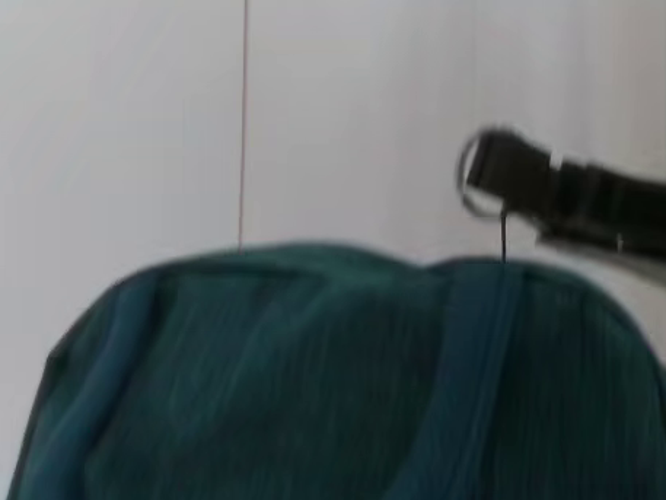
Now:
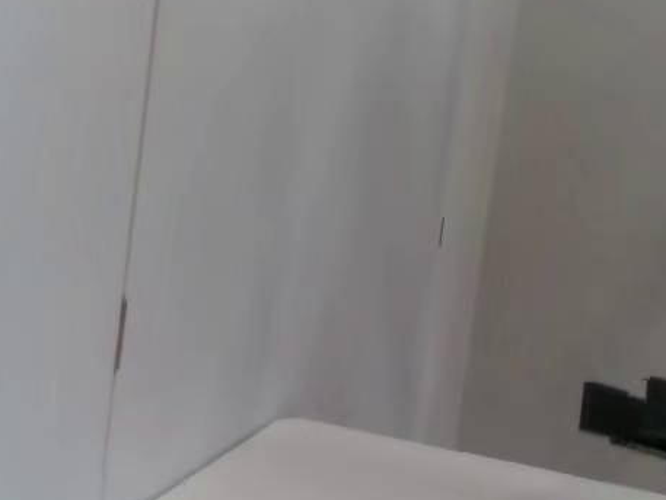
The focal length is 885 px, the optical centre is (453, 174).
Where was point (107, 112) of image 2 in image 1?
[208, 169]
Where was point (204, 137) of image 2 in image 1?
[303, 195]
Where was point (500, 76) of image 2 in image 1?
[653, 161]
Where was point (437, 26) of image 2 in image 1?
[556, 111]
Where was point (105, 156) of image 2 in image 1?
[210, 203]
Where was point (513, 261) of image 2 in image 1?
out of view
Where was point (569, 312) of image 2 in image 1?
out of view
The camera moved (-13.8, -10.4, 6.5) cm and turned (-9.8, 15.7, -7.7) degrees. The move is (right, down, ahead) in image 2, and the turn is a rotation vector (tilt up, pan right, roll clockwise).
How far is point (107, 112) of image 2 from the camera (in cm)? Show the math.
Match in image 1: (208, 169)
Lens distortion: small
With the camera's turn undone = (208, 169) rotated by (9.8, -15.7, 7.7) degrees = (-76, -51)
Shift in x = -76 - 107 = -183 px
Pixels from centre = -76 - 453 = -529 px
Depth = (focal length * move right - pixels from centre * move ahead) / shift = (885 * (-13.8) - (-529) * 6.5) / (-183) = (-12213 - (-3438.5)) / (-183) = -8774.5 / (-183) = 47.9 cm
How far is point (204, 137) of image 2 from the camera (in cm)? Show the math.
Match in image 1: (303, 195)
Lens distortion: small
With the camera's turn undone = (303, 195) rotated by (9.8, -15.7, 7.7) degrees = (40, -3)
Shift in x = 40 - 204 = -164 px
Pixels from centre = 40 - 453 = -413 px
Depth = (focal length * move right - pixels from centre * move ahead) / shift = (885 * (-13.8) - (-413) * 6.5) / (-164) = (-12213 - (-2684.5)) / (-164) = -9528.5 / (-164) = 58.1 cm
